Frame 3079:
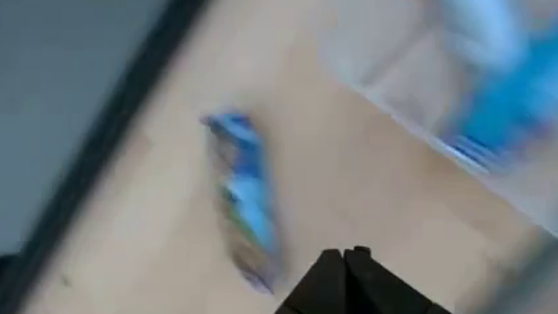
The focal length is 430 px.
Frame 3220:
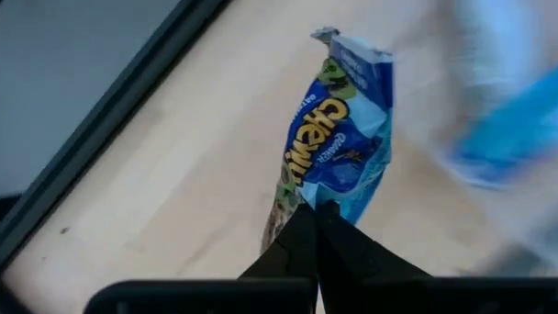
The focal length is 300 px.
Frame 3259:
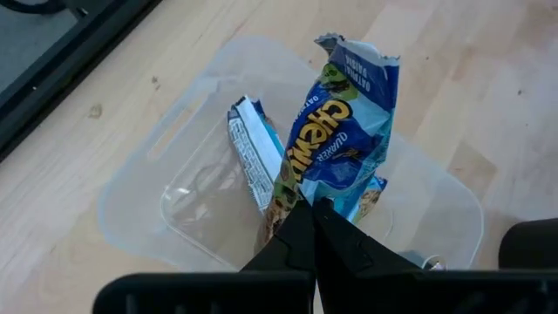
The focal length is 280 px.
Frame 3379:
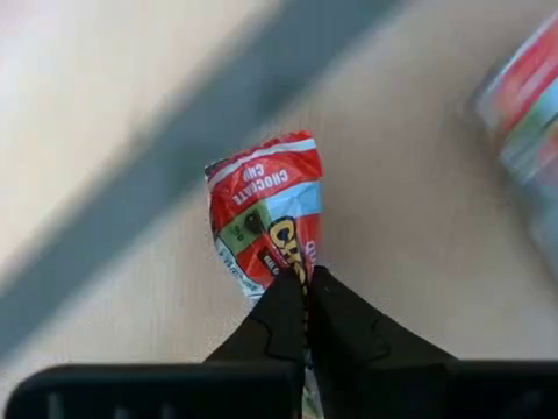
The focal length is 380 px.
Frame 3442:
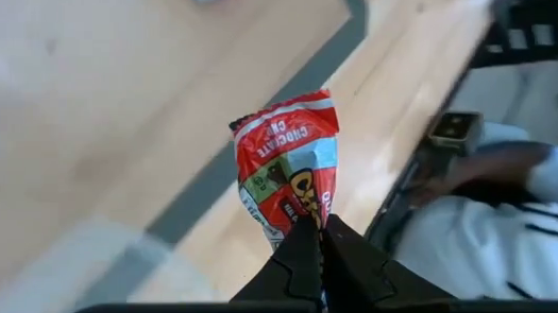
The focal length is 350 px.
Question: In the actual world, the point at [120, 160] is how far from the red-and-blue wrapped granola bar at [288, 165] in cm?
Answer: 15.3

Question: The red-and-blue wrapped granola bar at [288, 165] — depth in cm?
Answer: 10.5

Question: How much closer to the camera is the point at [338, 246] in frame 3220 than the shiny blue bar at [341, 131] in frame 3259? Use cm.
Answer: 2.6

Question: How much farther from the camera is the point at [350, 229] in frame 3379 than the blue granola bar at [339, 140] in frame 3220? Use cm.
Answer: 3.4

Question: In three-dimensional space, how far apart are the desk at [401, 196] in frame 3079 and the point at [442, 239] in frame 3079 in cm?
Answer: 4.1

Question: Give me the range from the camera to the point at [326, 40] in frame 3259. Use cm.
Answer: 10.8

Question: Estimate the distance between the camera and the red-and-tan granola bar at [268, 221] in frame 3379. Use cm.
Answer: 10.4

